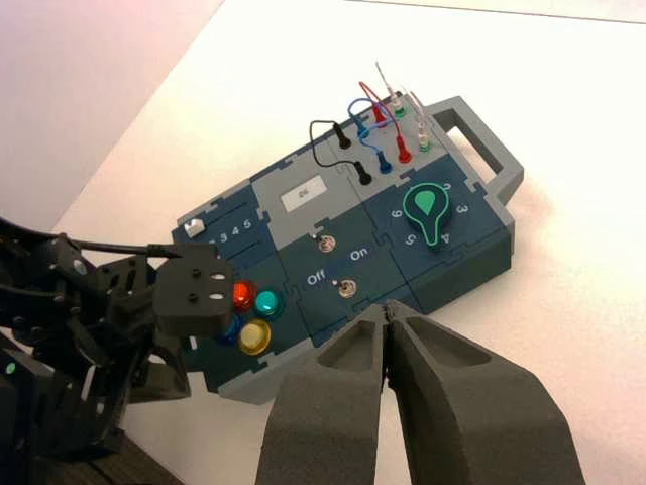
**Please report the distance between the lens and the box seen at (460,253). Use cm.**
37.8 cm

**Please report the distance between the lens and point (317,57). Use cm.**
69.9 cm

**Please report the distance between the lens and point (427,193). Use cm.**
39.1 cm

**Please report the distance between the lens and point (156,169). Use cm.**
72.3 cm

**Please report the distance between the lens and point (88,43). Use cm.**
71.9 cm

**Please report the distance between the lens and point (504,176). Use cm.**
39.6 cm

